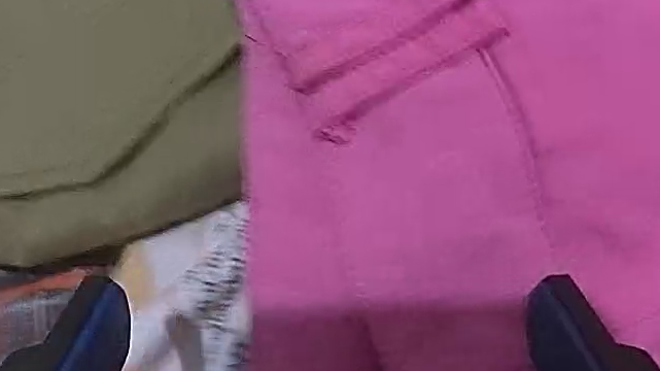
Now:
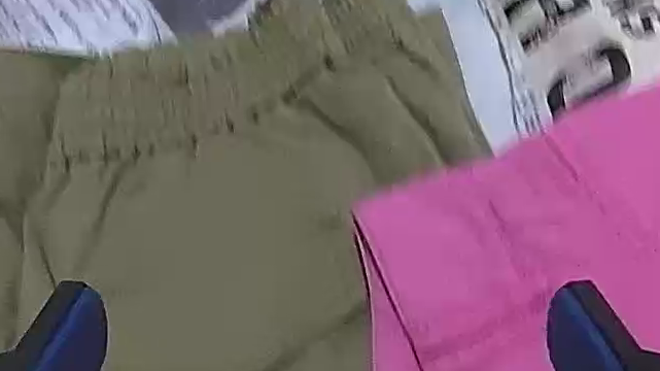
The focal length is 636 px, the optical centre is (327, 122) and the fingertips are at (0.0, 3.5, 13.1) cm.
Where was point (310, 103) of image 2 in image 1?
out of view
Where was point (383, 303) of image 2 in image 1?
[252, 26]
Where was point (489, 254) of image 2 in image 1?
out of view
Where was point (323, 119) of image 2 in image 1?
out of view
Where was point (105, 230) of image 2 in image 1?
out of view
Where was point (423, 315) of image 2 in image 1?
[305, 32]
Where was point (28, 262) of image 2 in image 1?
out of view
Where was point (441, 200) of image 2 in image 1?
out of view
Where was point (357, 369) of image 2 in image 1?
[233, 130]
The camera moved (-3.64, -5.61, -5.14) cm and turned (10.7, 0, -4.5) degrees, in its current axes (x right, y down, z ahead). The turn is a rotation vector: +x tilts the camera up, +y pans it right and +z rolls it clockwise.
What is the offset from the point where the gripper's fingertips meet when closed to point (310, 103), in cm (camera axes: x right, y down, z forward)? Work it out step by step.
Match in image 1: out of view, so can't triangulate
Depth by eye ≈ 27.9 cm
Right of the camera = (x - centre x) * depth / focal length = (310 - 327) * 27.9 / 636 = -0.7 cm
Down from the camera = (y - centre y) * depth / focal length = (103 - 122) * 27.9 / 636 = -0.8 cm
Offset = (right, down, depth) - fingertips = (-0.7, -0.8, 27.9) - (0.0, 3.5, 13.1) = (-0.7, -4.3, 14.8) cm
If I closed now, would that point be between the fingertips? no
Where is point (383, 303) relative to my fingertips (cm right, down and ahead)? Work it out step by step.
Match in image 1: (252, 26)
Lens distortion: small
Corrected for the turn = (252, 26) rotated by (-10.7, 0, 4.5) degrees = (256, 140)
Parallax in y = 140 - 303 = -163 px
Pixels from centre = 140 - 122 = 18 px
Depth = (focal length * move down - pixels from centre * move ahead) / parallax = (636 * (-5.61) - 18 * (-5.14)) / (-163) = (-3567.96 - (-92.52)) / (-163) = -3475.44 / (-163) = 21.3 cm
Right of the camera ≈ 1.9 cm
Down from the camera ≈ 6.3 cm
Offset = (right, down, depth) - fingertips = (1.9, 6.3, 21.3) - (0.0, 3.5, 13.1) = (1.9, 2.8, 8.2) cm
If I closed now, would that point be between the fingertips? no
